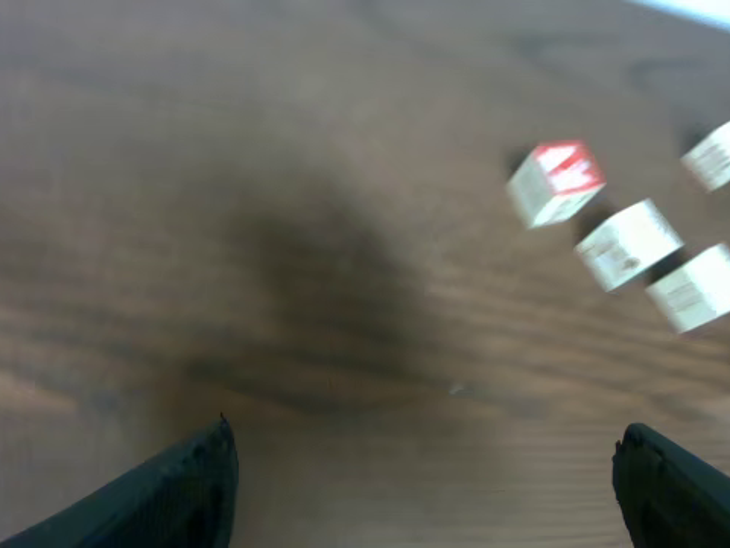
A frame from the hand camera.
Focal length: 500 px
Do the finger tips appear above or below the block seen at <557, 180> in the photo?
Below.

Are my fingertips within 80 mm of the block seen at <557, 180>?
No.

